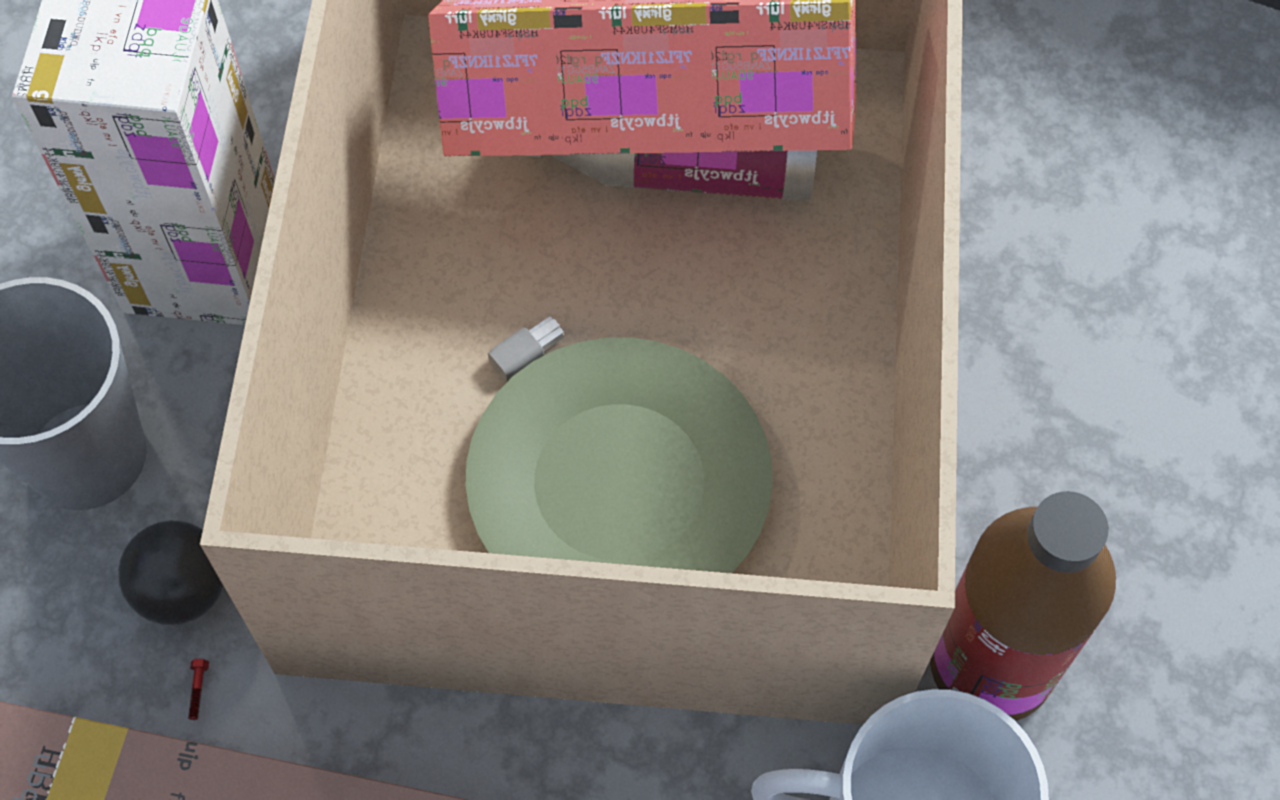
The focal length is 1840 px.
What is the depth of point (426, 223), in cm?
99.2
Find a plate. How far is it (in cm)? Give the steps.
Pixel: (620, 460)
Edge pixels: (472, 438), (771, 463)
Apparent size = sqrt((771 - 472)**2 + (463 - 438)**2) = 300 px
Physical size ~ 15.0 cm
Distance = focal length * physical size / apparent size = 1840 * 15.0 / 300 = 92.0 cm
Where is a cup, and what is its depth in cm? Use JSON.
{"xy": [56, 386], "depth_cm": 92.4}
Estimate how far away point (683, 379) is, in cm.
93.8
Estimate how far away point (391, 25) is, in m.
1.017
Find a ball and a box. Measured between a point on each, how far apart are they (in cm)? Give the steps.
Ball: at (168, 574), depth ~ 85.5 cm
Box: at (643, 76), depth ~ 87.9 cm
Difference across the image ~ 32.4 cm
Depth difference = 87.9 - 85.5 = 2.4 cm
Total distance = sqrt(difference across the image**2 + depth difference**2) = sqrt(32.4**2 + 2.4**2) = 32.5 cm
